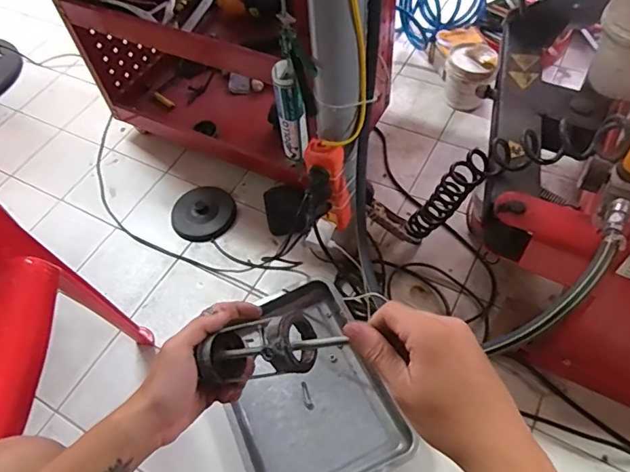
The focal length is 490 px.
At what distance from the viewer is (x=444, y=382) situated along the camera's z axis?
31.4cm

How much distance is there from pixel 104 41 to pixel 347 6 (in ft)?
3.168

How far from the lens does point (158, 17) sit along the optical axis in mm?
1121

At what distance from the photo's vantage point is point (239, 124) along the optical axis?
1462 mm

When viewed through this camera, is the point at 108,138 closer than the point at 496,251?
No

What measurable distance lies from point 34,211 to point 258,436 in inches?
38.37

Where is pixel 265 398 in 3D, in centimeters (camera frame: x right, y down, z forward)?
(-9.8, 31.9, 96.6)

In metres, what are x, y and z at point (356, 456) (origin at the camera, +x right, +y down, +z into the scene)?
(0.074, 0.401, 0.901)

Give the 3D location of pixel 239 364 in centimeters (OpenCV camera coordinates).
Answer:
(-7.1, 12.0, 45.8)

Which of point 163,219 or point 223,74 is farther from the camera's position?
point 223,74

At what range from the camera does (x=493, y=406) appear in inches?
12.33

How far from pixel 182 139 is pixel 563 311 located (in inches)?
48.34

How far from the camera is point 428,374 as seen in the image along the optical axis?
320mm

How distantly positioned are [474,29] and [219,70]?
0.804 m

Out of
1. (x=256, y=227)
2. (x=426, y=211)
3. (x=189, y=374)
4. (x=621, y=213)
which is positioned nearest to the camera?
(x=189, y=374)

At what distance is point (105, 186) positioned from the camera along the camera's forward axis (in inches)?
55.72

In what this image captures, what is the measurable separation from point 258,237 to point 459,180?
1.672 ft

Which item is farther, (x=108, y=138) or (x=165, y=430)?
(x=108, y=138)

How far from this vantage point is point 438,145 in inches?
52.79

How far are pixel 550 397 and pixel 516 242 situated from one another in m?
0.359

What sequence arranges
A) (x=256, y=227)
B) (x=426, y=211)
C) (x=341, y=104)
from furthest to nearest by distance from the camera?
(x=256, y=227)
(x=426, y=211)
(x=341, y=104)

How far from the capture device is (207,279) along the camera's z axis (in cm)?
115.3

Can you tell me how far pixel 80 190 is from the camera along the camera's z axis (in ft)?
4.710
